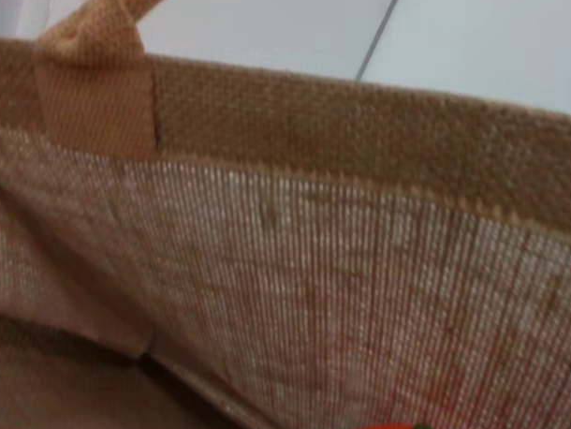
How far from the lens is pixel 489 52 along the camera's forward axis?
0.51 metres

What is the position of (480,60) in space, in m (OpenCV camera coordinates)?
(0.177, -0.140, 0.516)

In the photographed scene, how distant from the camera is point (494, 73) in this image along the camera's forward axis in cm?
50.2

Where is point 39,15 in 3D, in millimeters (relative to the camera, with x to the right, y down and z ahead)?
(-271, -219, 634)

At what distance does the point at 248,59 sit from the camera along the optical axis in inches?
27.14

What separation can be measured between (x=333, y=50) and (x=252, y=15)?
109 millimetres

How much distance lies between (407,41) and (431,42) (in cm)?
3.5

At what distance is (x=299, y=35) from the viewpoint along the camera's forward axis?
683mm

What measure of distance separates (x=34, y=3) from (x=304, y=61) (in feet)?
1.01

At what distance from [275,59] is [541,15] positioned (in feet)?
1.05

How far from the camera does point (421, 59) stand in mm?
583

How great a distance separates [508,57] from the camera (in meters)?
0.49

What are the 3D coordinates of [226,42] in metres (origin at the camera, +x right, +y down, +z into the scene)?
(-0.069, -0.204, 0.676)

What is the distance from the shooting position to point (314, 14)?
2.192 feet

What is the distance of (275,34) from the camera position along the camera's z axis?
0.68 m

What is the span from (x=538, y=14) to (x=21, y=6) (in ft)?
1.72

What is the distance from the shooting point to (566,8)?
1.437ft
